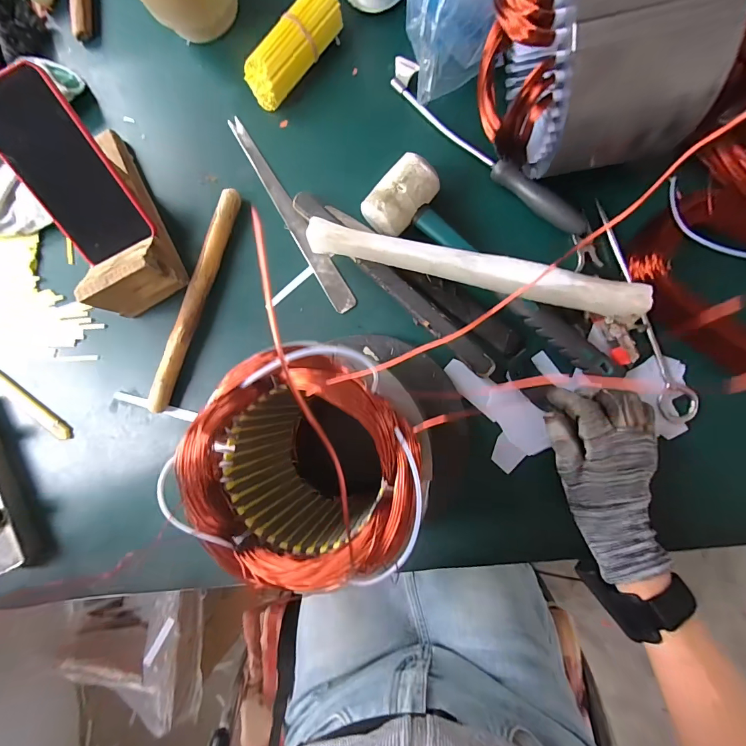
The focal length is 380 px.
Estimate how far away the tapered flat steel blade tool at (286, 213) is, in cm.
41.4
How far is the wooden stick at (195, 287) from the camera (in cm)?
40.9
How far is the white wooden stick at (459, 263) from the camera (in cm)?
33.3
